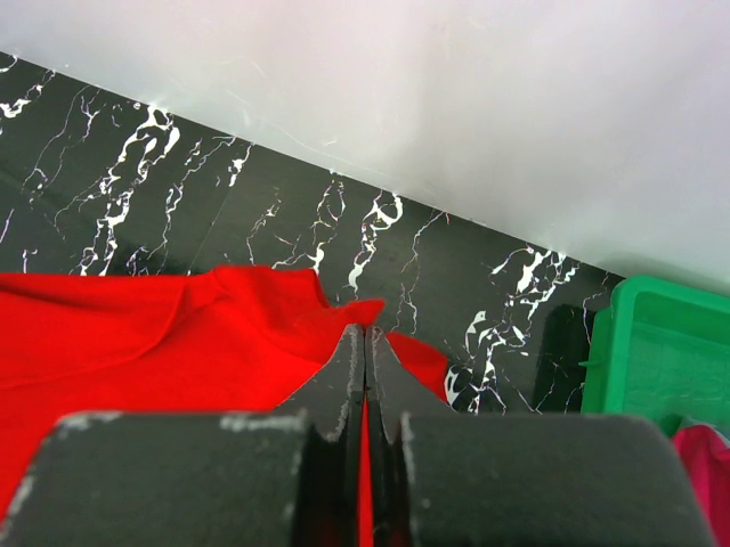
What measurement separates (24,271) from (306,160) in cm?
24.4

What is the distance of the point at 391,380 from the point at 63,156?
1.346 feet

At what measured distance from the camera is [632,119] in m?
0.219

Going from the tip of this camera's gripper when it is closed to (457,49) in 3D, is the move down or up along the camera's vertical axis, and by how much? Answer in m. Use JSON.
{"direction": "up", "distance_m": 0.132}

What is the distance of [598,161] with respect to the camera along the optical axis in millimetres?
255

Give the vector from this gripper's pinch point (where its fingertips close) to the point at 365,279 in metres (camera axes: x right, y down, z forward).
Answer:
(-0.001, -0.018, 0.214)

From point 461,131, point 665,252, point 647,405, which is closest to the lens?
point 461,131

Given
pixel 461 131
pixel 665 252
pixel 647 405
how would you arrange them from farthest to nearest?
pixel 647 405
pixel 665 252
pixel 461 131

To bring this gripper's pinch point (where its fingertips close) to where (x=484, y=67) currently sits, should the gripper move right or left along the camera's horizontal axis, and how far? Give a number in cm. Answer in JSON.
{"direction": "right", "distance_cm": 5.9}

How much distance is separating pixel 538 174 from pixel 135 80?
32.5 centimetres

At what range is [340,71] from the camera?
0.263 meters

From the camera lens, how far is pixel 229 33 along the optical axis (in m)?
0.266

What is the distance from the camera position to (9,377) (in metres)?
0.323

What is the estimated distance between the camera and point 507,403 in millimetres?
343

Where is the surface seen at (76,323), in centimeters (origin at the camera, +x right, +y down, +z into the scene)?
(-22.0, 3.4, 33.2)

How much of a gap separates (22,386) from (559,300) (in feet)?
1.378

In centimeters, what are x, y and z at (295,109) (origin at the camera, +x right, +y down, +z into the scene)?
(-5.3, -12.1, 31.9)

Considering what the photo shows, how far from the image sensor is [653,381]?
348 mm

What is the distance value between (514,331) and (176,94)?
0.334m

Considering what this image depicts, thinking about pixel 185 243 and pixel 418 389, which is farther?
pixel 185 243

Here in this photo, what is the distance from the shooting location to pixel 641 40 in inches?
7.08

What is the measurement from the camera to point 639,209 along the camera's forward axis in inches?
11.06

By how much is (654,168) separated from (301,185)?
0.838ft

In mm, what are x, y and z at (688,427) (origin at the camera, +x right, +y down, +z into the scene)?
(224, 105, 310)

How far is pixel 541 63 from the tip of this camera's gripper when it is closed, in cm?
15.7

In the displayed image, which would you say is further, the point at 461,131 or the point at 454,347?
the point at 454,347

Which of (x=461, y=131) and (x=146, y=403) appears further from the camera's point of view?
(x=146, y=403)
